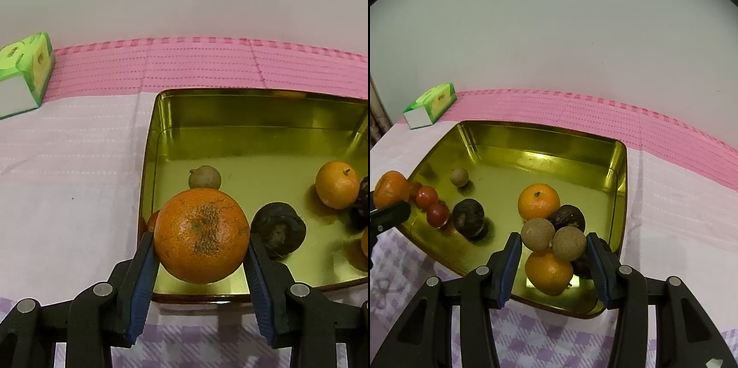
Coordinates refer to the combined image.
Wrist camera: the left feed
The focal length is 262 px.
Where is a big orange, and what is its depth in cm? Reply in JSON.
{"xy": [202, 236], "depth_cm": 9.8}
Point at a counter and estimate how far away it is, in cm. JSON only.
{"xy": [28, 173], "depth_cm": 22.7}
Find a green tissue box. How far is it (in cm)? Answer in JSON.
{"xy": [13, 77], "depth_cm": 24.5}
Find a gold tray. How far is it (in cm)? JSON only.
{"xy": [267, 109], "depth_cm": 24.8}
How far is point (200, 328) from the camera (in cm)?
15.3
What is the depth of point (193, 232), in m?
0.099
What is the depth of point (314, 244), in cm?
19.0
